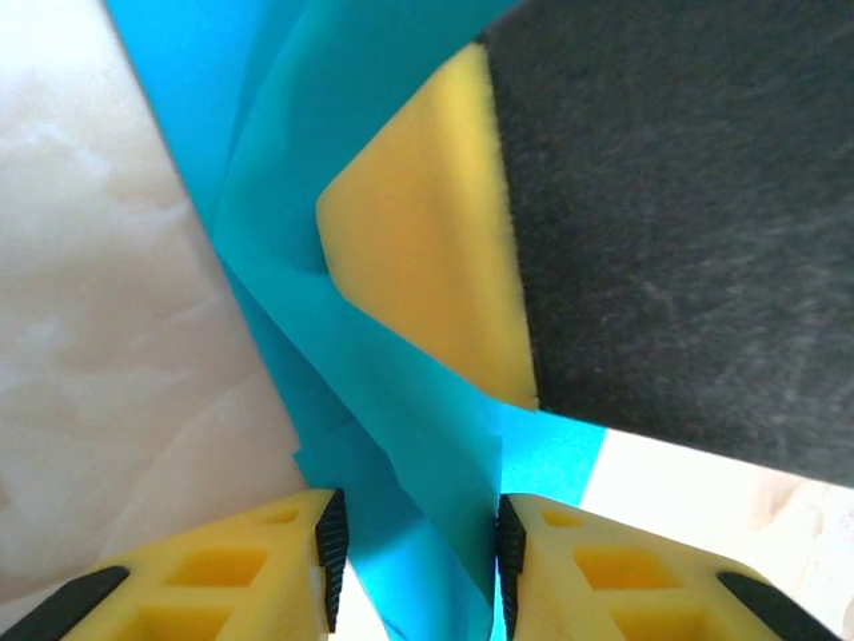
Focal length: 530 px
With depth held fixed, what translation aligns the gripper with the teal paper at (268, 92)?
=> Left: 2.4cm, then up: 6.9cm.
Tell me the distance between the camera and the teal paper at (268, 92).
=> 8.0cm.
